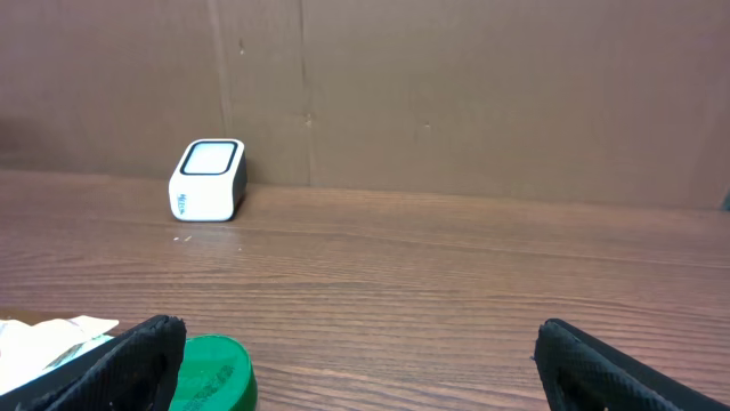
more distant of point column 376, row 66 / point column 545, row 314:
Point column 376, row 66.
lens-to-point column 395, row 365 distance:
311 mm.
greater camera distance (point column 49, row 139, point column 728, row 290):
Point column 49, row 139.
depth at point column 460, row 184:
615 mm.
Euclidean point column 395, row 365–point column 49, row 139:
776 mm.
